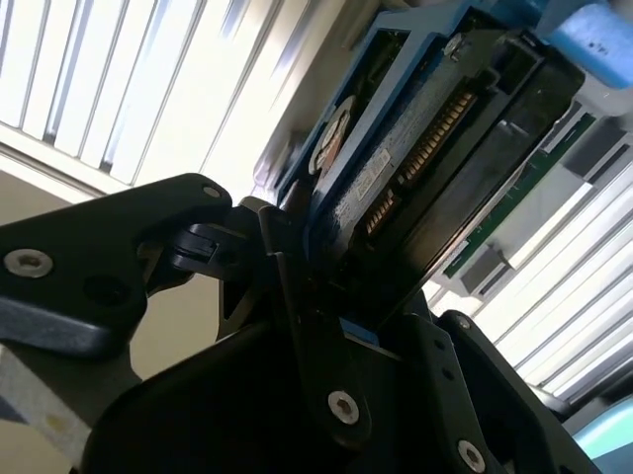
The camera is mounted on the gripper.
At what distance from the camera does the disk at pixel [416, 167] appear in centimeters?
10 centimeters
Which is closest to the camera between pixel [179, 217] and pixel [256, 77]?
pixel [179, 217]
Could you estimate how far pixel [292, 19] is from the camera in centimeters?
24 centimeters
